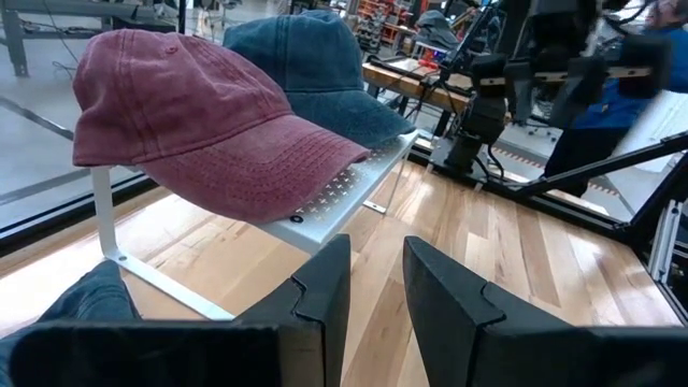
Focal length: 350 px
Teleop here, how wide is the maroon hat so I can set the jaws?
(A) 11.6 cm
(B) 30.5 cm
(C) 18.8 cm
(D) 7.2 cm
C
Work out how far the maroon hat is from the camera's viewpoint.
(A) 42.5 cm
(B) 23.4 cm
(C) 77.0 cm
(D) 12.9 cm
B
